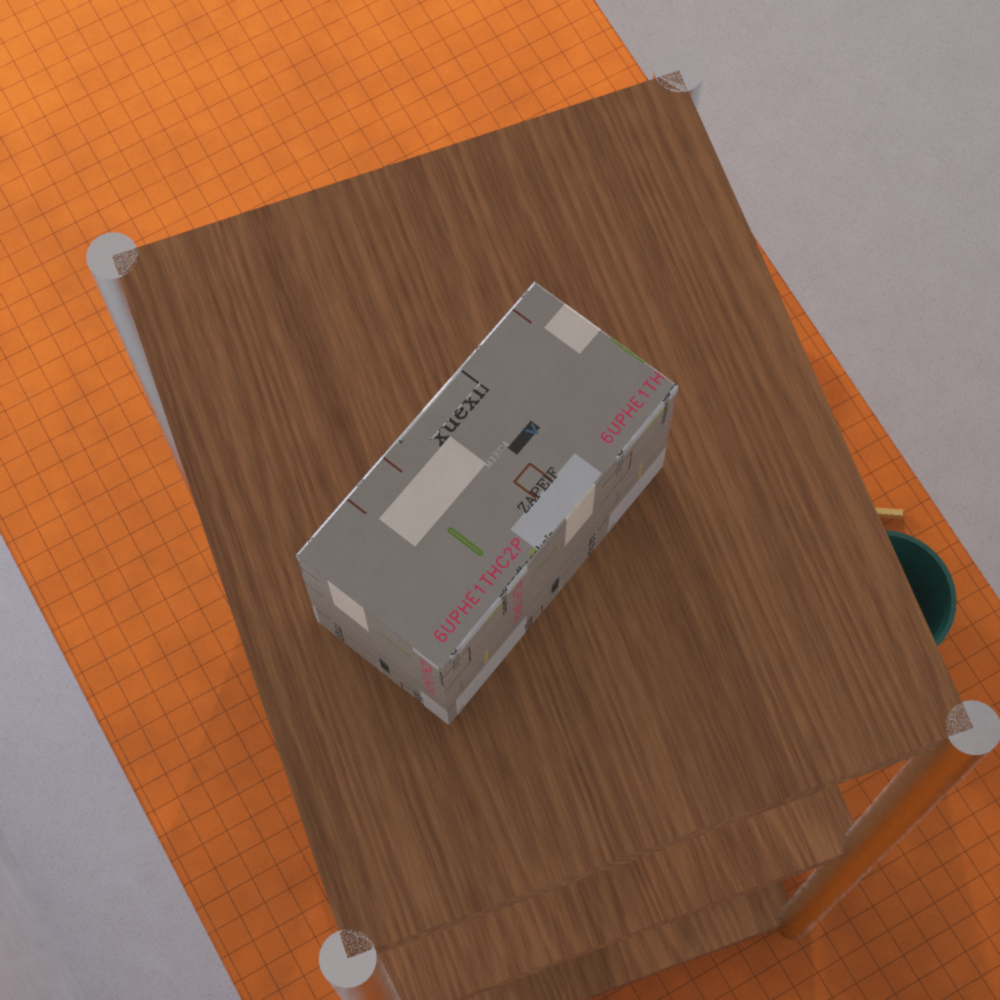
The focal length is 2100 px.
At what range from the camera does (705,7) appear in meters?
2.21

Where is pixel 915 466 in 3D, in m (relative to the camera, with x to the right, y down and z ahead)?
(0.404, -0.033, 2.038)

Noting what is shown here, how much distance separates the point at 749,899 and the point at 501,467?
59.3 centimetres

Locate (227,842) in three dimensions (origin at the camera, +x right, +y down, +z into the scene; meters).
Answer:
(-0.162, 0.203, 1.242)

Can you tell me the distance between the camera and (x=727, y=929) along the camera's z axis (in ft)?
3.96

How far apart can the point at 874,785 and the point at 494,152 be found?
57.6cm

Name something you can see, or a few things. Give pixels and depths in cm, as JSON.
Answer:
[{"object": "box", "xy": [489, 501], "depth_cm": 68.7}]

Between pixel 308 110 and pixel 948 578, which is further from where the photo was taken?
pixel 308 110

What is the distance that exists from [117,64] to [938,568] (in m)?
0.65

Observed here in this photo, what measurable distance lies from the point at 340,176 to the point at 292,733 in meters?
0.71

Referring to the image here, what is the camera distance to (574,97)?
4.608ft

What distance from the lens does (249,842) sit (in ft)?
4.08

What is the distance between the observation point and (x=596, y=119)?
2.703ft

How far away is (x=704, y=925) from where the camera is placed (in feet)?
3.96

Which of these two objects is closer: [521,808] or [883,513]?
[521,808]

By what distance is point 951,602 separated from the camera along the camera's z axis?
1.19 m

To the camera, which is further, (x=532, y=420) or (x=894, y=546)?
(x=894, y=546)

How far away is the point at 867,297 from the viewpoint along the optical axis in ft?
6.88
